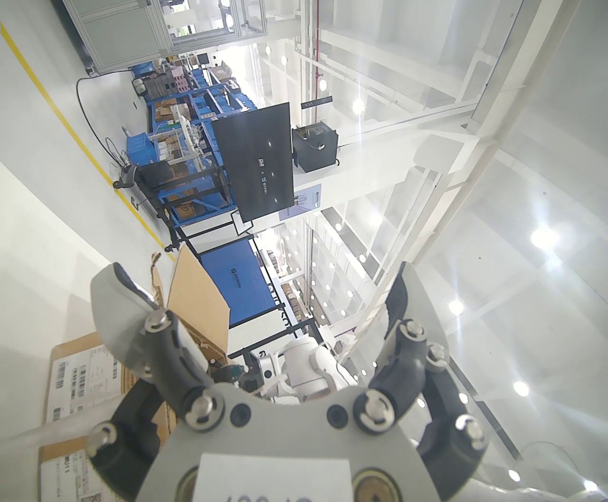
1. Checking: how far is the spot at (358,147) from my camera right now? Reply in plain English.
The spot at (358,147) is at a depth of 3.91 meters.
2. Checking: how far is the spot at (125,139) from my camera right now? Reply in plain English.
The spot at (125,139) is at a depth of 2.63 meters.
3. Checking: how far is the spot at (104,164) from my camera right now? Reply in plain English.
The spot at (104,164) is at a depth of 1.92 meters.
